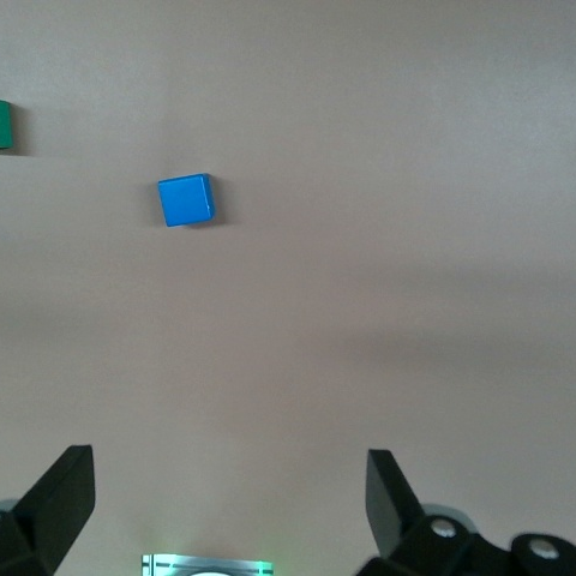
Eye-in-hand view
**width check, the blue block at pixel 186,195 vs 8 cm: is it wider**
no

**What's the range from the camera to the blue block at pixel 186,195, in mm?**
approx. 491 mm

